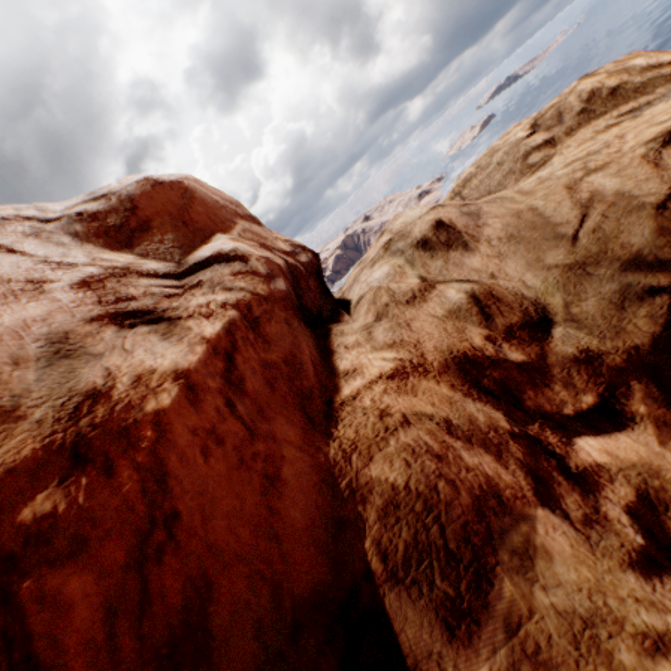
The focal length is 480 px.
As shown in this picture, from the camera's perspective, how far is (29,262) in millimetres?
5105

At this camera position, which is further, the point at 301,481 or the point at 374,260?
the point at 374,260

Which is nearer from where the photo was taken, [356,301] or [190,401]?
[190,401]

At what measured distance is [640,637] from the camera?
2.79 metres

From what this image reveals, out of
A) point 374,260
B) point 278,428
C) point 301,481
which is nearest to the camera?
point 301,481

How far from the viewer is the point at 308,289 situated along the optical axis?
6886mm

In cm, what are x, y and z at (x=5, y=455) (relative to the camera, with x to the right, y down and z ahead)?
(-206, 76, 304)

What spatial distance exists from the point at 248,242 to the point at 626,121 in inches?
262

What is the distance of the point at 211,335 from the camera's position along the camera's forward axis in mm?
4327

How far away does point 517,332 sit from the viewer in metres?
5.67

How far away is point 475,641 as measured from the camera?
292 centimetres

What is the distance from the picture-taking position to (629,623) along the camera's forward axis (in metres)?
2.87

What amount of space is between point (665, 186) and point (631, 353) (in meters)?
2.12

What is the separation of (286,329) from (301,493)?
1942 mm

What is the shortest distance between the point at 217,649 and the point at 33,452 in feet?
5.72

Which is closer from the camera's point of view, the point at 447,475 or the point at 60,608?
the point at 60,608

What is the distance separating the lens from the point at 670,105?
7301mm

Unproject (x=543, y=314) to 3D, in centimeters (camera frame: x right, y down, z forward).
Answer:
(259, -25, 587)

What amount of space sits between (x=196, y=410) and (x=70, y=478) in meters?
0.95

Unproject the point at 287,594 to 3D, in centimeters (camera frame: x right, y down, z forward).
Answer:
(-34, 187, 338)

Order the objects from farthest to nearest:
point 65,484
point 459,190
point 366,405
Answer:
point 459,190 > point 366,405 > point 65,484

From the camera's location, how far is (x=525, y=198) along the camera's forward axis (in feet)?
25.6

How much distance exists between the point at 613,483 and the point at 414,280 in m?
3.92
